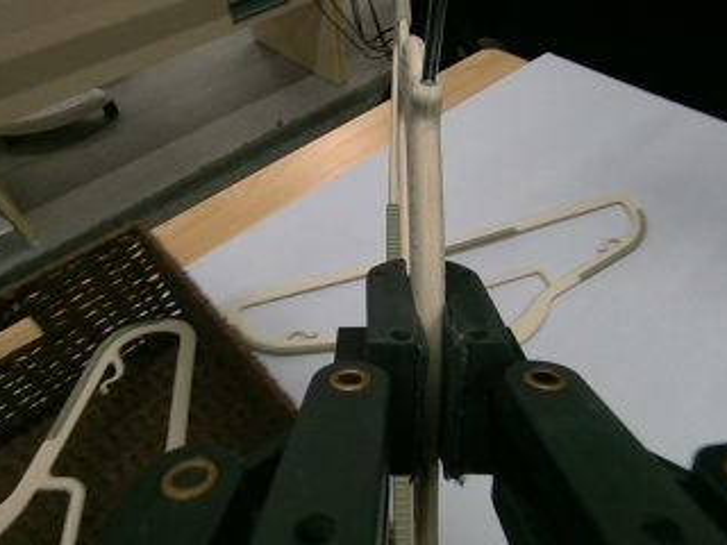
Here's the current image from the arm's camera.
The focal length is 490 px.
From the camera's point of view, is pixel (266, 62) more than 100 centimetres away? yes
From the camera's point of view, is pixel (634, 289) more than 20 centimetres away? yes
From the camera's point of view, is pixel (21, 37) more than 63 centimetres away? yes
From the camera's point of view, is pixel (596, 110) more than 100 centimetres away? no
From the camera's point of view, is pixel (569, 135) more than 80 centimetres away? no
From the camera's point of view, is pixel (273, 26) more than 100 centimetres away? yes
